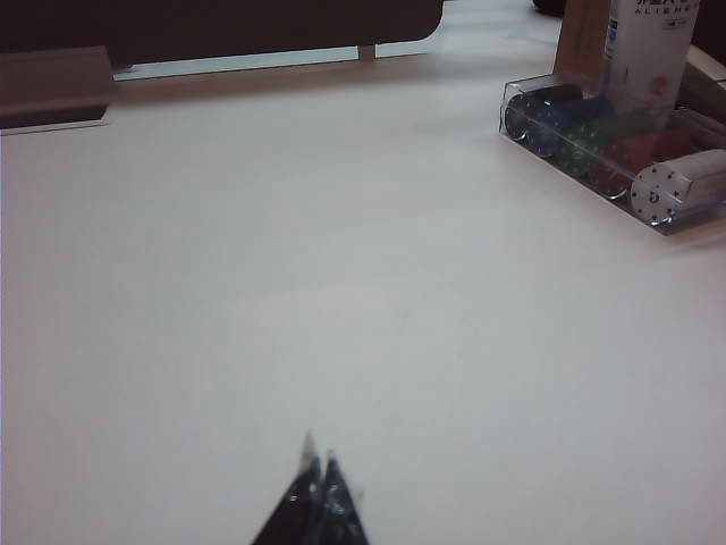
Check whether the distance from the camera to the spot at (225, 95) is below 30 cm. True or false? False.
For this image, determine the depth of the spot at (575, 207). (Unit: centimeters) 39.6 cm.
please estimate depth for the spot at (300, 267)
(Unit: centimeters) 34.6 cm.
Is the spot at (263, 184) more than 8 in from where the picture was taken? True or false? True.
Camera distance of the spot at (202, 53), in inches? 26.3 in.
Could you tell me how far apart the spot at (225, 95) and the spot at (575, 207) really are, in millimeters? 434 mm.
